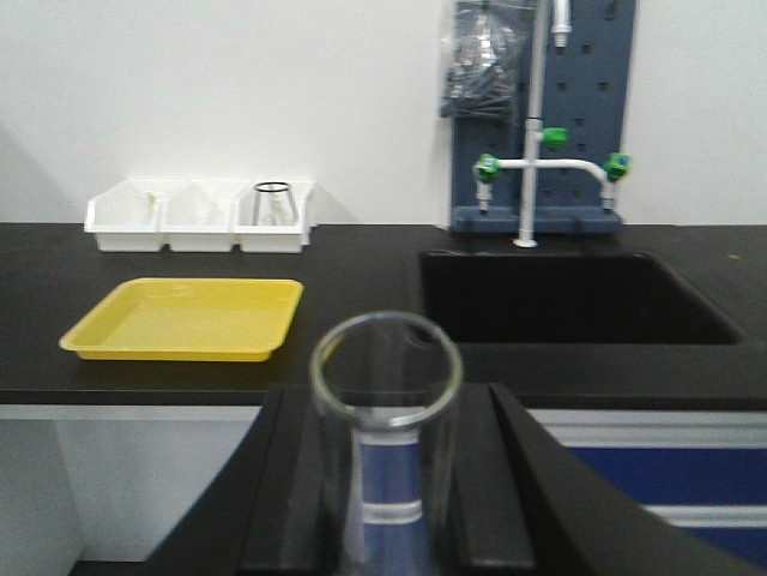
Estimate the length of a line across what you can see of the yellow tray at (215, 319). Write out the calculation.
Physical span ~ 33.4 cm
Edges: (83, 317), (290, 321)
Apparent span = sqrt((290 - 83)**2 + (321 - 317)**2) = 207 px
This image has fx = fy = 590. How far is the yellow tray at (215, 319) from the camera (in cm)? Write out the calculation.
Distance = focal length * physical span / apparent span = 590 * 33.4 / 207 = 95.2 cm
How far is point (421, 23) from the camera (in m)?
1.34
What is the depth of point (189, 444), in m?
1.34
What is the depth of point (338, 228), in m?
1.48
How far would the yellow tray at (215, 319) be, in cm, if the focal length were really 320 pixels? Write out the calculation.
Distance = focal length * physical span / apparent span = 320 * 33.4 / 207 = 51.6 cm
